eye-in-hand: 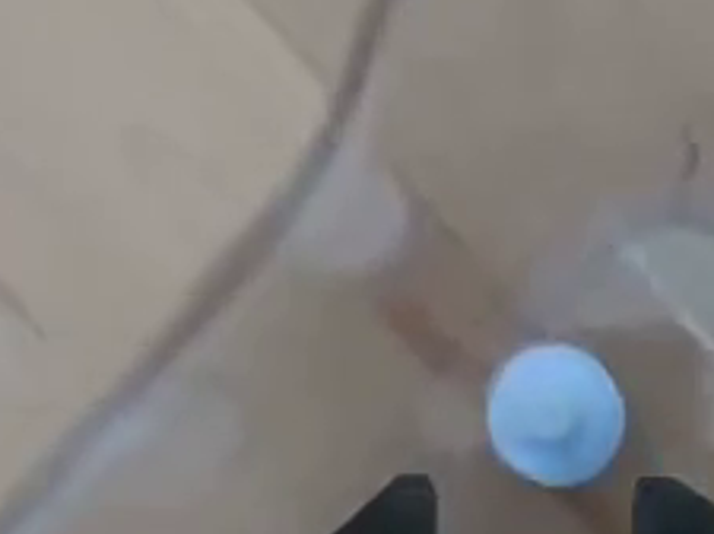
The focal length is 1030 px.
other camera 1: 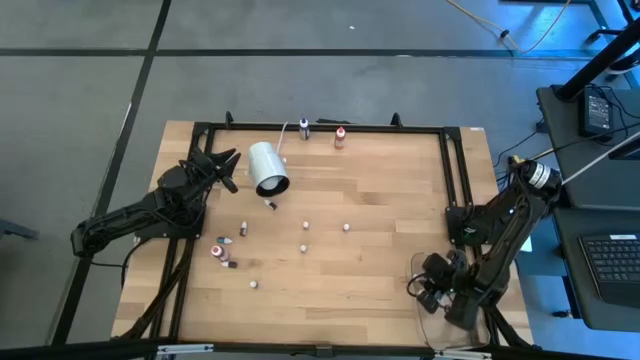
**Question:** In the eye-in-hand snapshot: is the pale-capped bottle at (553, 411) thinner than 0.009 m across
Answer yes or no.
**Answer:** No

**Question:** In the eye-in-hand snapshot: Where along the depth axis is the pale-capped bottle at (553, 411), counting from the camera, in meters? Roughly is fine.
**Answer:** 0.16 m

